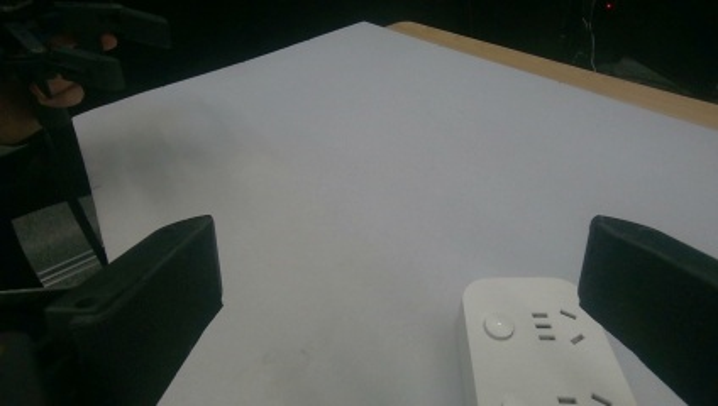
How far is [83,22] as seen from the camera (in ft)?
1.009

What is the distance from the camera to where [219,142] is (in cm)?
41.0

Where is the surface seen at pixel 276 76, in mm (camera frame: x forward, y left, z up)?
(540, 120, 185)

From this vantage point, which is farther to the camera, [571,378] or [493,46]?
[493,46]

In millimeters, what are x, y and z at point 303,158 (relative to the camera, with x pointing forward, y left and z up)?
(375, 55, 45)

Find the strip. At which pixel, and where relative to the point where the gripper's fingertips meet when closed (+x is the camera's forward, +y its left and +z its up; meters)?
(542,347), offset (0.063, -0.080, -0.063)

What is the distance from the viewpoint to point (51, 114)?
323 millimetres

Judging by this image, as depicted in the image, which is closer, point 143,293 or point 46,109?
point 143,293

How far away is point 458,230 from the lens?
284mm

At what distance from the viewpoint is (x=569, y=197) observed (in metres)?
0.303

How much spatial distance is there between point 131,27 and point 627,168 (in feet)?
1.508

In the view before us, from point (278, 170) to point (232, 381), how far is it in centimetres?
20.4

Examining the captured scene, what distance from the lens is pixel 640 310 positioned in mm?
73

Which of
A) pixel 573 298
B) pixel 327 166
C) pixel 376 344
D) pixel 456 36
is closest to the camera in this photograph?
pixel 573 298

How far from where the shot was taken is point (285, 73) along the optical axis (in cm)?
54.9

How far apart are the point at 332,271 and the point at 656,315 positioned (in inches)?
8.24

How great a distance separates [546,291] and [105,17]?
396mm

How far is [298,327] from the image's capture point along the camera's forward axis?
23.1 cm
